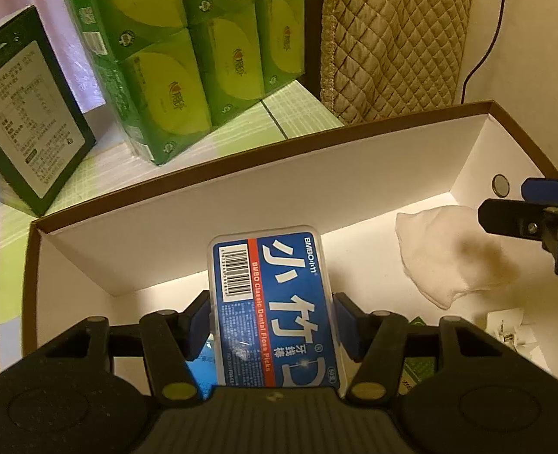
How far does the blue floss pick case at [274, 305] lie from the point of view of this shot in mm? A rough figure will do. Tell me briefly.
About 126 mm.
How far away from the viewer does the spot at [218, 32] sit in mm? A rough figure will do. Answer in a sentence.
Its depth is about 275 mm.
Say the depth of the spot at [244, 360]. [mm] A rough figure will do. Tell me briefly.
Looks like 118 mm.
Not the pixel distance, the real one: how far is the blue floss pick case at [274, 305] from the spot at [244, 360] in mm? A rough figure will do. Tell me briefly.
Just about 25 mm.
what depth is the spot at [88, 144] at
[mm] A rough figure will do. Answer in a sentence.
The depth is 345 mm.
